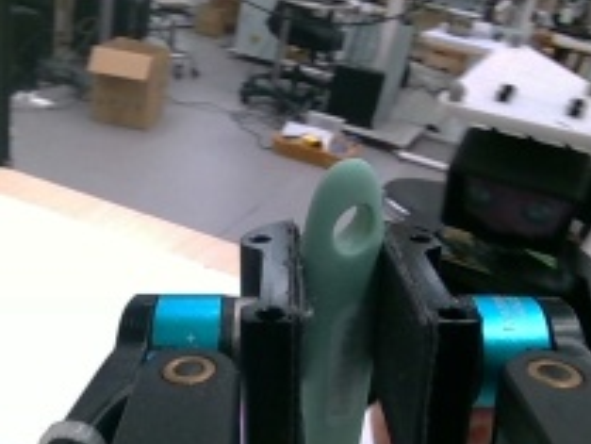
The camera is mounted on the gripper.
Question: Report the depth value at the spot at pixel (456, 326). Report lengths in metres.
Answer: 0.08

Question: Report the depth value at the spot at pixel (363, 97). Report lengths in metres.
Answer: 3.52

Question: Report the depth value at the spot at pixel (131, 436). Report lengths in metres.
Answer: 0.06

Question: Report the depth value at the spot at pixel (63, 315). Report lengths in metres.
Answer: 0.48

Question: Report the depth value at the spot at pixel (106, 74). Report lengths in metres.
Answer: 2.89

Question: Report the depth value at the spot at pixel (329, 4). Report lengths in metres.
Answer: 3.70

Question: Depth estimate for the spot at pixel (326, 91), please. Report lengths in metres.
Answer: 3.61

